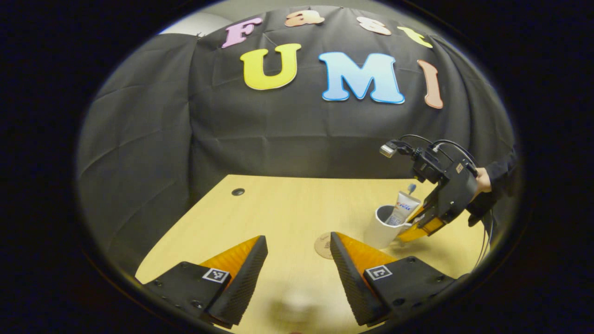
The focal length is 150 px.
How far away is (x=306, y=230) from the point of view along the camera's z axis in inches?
15.57

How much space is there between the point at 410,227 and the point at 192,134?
113.6cm

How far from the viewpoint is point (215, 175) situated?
0.83 metres

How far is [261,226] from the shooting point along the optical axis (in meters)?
0.42

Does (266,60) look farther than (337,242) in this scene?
Yes

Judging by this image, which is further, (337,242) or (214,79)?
(214,79)

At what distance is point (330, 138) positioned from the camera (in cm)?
67.5

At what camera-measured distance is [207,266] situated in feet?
0.22

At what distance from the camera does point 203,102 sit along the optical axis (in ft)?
2.19

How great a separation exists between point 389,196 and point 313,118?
51.4 centimetres

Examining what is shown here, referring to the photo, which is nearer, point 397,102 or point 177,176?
point 397,102

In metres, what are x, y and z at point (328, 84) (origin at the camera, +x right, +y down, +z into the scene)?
(0.150, -0.463, 0.572)

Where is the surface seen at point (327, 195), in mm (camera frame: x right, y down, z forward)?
(121, 107, 560)

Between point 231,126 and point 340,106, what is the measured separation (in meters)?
0.57

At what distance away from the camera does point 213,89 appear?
0.63 meters

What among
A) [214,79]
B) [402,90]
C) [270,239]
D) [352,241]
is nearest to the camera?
[352,241]

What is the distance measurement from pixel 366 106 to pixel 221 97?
2.499 ft

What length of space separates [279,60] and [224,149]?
63.3 cm

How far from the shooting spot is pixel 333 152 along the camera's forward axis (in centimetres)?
69.7

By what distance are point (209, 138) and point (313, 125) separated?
1.945ft

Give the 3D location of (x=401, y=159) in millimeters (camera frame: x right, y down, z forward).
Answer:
(559, -69, 646)

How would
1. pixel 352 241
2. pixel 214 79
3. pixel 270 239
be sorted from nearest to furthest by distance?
pixel 352 241, pixel 270 239, pixel 214 79

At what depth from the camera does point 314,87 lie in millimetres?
591
